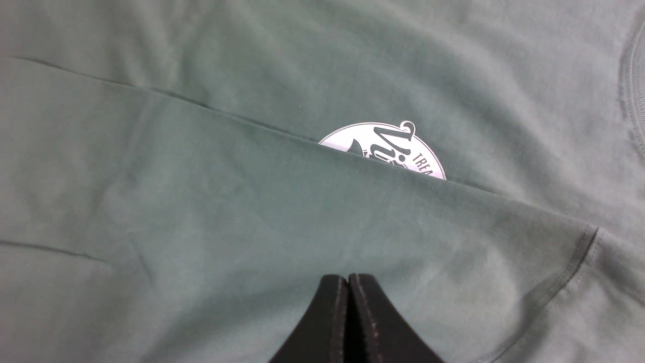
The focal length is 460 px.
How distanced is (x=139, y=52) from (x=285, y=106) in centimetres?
10.1

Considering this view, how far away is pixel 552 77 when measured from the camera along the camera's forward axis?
26.1 centimetres

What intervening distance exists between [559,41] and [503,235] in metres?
0.121

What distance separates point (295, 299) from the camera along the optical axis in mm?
238

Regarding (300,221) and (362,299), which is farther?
(300,221)

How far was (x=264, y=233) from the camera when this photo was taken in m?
0.250

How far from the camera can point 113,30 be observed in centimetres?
29.3

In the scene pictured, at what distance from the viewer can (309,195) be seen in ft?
0.835

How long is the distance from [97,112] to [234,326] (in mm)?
154

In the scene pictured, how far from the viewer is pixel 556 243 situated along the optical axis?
9.28 inches

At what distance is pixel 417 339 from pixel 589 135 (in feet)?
0.711

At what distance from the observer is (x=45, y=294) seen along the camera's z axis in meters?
0.251

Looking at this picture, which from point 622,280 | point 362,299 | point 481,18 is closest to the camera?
point 362,299

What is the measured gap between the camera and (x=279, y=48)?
280mm

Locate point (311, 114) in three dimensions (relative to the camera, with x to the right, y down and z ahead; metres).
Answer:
(-0.012, -0.044, 0.267)

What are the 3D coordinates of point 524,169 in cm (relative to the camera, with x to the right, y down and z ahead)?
(10.4, -1.1, 24.9)

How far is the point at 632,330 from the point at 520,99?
131 millimetres

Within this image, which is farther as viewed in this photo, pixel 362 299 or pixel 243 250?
pixel 243 250

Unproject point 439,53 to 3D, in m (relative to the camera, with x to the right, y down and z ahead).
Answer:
(0.063, -0.081, 0.271)

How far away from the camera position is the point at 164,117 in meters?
0.273

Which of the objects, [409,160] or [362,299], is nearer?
[362,299]

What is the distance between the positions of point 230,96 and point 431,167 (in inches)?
4.95

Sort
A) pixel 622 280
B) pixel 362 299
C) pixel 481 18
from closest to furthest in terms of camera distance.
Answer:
pixel 362 299 < pixel 622 280 < pixel 481 18
